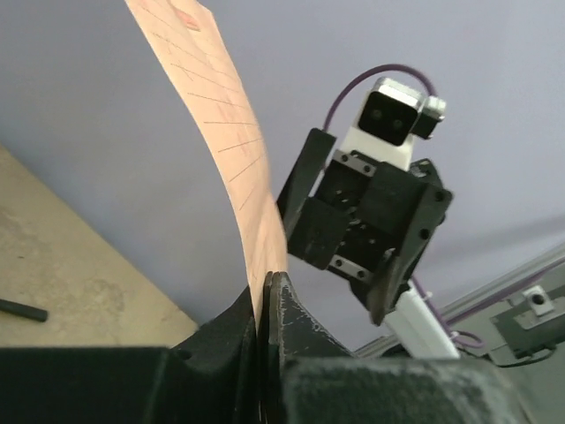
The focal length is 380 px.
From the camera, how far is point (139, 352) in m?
0.034

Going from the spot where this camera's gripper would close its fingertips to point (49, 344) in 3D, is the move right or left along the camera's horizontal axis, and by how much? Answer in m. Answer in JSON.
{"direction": "left", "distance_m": 0.326}

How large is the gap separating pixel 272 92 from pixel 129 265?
0.443 metres

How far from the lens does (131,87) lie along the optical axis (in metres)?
0.667

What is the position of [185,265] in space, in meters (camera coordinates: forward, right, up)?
(0.814, -0.206, -0.114)

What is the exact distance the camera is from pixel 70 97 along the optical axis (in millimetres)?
675

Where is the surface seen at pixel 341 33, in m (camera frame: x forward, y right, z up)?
(0.620, 0.097, 0.294)

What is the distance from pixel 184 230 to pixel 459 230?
56.2 cm

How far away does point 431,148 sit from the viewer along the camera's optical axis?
27.33 inches

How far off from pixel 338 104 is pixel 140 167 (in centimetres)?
38.6

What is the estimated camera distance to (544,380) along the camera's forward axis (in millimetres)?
2602

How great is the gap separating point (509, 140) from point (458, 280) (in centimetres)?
31.3

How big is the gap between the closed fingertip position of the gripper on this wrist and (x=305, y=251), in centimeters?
16.7

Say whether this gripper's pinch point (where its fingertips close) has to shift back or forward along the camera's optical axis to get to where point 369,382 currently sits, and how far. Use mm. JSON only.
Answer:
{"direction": "back", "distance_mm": 116}

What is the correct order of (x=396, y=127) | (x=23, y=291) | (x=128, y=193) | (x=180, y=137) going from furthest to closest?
(x=128, y=193) → (x=180, y=137) → (x=23, y=291) → (x=396, y=127)

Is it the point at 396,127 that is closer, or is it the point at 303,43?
the point at 396,127

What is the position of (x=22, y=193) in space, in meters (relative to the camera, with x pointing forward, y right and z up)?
(0.651, -0.443, 0.032)

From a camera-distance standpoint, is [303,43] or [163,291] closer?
[303,43]

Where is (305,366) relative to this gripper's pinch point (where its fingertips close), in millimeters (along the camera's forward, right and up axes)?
(-114, 6, 12)

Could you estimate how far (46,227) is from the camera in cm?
65.3

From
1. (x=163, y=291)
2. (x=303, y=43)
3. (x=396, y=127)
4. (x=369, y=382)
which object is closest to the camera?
(x=369, y=382)

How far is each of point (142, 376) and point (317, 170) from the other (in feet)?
0.876

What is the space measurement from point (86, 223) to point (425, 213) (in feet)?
2.276

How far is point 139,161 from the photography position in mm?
720

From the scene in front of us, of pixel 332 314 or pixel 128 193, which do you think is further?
pixel 332 314

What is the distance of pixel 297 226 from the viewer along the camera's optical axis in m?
0.312

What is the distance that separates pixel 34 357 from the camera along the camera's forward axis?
1.33 inches
